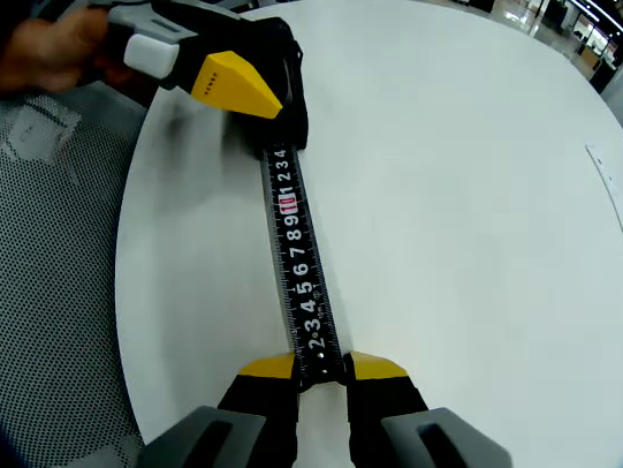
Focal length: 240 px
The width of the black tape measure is 2 cm.
